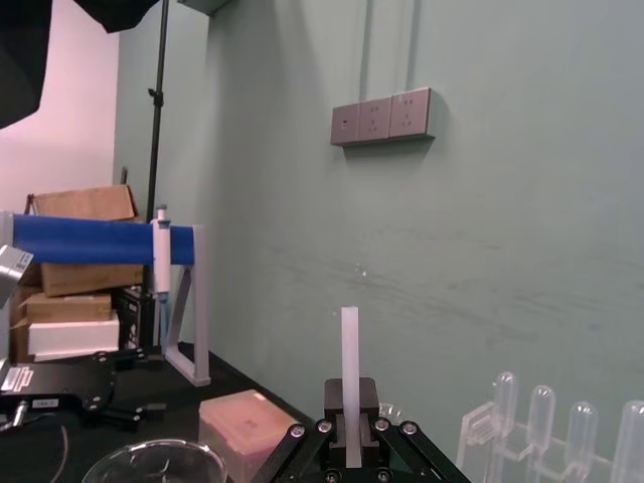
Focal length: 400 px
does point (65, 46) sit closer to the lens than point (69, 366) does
No.
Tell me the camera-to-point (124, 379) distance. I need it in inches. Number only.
27.0
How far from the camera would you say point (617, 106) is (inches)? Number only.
21.7
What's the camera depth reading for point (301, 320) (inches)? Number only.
41.3
